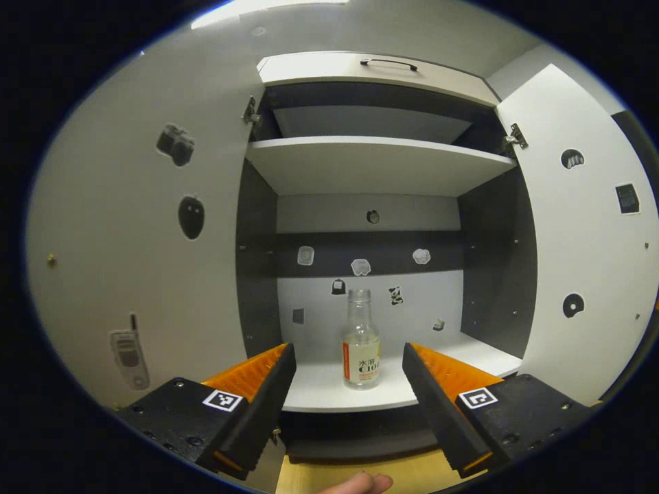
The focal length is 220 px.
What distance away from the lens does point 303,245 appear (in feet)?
1.746

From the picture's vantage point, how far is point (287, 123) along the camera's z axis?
444mm

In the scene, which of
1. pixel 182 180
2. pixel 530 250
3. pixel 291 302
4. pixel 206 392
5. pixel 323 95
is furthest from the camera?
pixel 291 302

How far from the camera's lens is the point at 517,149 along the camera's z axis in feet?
0.861

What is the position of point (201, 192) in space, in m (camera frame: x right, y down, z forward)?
(-0.125, -0.060, 0.182)

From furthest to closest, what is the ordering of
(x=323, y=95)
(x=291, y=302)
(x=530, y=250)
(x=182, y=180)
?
(x=291, y=302) → (x=323, y=95) → (x=530, y=250) → (x=182, y=180)

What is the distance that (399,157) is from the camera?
1.116 ft

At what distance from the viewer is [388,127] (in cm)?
46.4

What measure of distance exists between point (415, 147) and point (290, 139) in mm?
201

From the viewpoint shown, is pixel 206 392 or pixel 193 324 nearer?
pixel 206 392

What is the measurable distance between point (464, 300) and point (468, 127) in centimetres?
53.7

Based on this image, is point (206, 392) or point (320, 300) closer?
point (206, 392)

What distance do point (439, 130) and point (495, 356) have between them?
635 millimetres

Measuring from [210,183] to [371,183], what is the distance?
361 millimetres

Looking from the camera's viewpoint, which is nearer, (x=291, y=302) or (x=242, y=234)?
(x=242, y=234)

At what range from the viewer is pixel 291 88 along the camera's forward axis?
312 millimetres

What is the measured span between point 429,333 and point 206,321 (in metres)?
0.547

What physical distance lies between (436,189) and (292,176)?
35.2 cm

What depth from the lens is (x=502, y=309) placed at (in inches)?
13.62

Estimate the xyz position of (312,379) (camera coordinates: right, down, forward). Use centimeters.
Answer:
(-3.8, 28.9, 35.1)

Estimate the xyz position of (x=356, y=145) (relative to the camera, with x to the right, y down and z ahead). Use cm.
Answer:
(3.9, -18.0, 30.9)

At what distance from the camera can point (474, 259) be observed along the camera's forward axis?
0.472 metres

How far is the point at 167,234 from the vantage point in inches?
5.31
